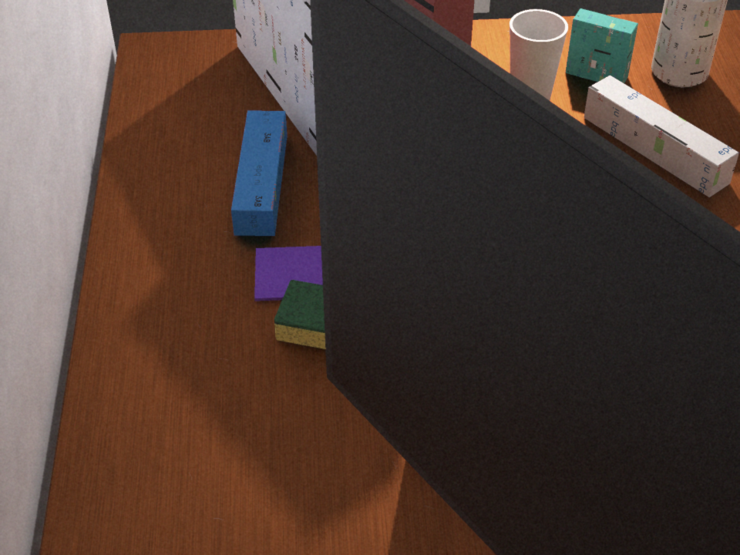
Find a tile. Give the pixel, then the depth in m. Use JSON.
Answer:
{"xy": [285, 270], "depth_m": 1.187}

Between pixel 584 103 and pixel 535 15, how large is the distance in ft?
0.417

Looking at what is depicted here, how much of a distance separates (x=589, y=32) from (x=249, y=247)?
0.499 meters

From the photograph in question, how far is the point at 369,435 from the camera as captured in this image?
104.3cm

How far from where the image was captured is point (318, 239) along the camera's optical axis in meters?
1.225

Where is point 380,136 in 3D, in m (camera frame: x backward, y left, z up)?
(-0.673, -0.006, 0.083)

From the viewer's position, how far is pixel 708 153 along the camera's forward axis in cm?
125.3

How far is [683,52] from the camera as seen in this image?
1.373 metres

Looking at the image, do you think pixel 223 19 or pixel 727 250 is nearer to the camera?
pixel 727 250

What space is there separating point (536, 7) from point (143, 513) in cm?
256.2

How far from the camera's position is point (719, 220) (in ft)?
1.588

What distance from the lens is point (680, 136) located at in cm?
127.4

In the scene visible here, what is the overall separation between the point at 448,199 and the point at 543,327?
8.9cm

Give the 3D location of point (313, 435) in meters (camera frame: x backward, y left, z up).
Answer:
(-1.043, 0.051, -0.144)

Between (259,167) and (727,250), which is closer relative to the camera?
(727,250)

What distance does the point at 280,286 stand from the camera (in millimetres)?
1170

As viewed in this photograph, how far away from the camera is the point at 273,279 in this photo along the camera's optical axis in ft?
3.863

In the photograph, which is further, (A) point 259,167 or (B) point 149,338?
(A) point 259,167

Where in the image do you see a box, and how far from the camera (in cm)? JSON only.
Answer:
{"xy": [660, 136], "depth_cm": 128.4}
